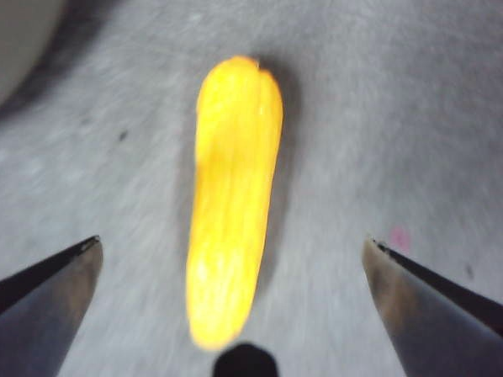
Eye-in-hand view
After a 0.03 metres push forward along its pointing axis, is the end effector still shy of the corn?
yes
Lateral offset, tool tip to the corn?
It comes to 0.004 metres left.
